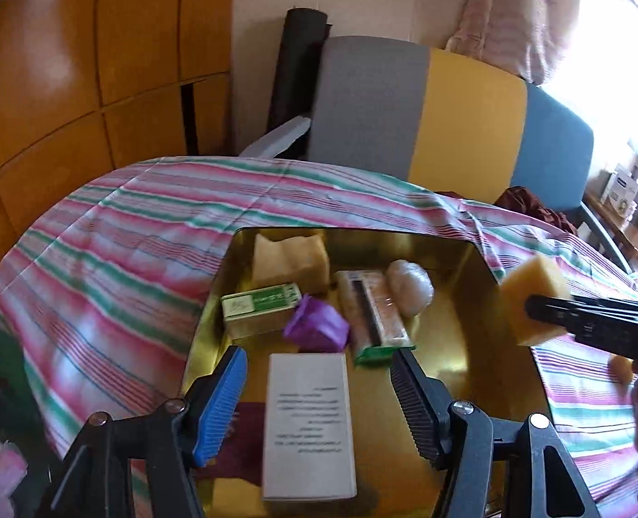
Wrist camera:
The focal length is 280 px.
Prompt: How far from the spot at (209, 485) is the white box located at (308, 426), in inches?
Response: 4.0 inches

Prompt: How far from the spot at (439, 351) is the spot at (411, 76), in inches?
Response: 35.1 inches

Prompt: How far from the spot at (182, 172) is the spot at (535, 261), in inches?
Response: 23.0 inches

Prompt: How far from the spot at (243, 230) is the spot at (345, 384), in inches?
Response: 7.6 inches

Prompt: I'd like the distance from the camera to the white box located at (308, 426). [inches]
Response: The depth is 5.4 inches.

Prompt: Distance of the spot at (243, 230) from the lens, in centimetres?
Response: Somewhere near 28.7 centimetres.

